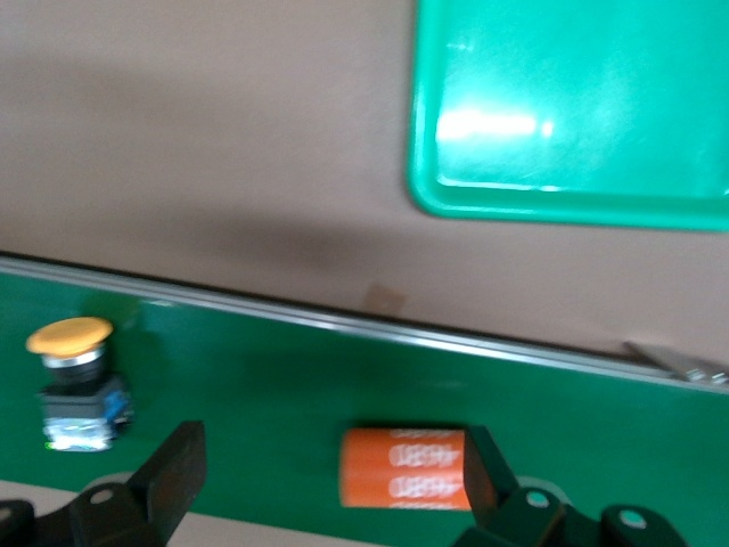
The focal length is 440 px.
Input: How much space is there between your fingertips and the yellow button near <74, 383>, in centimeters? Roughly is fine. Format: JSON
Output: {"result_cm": 19}
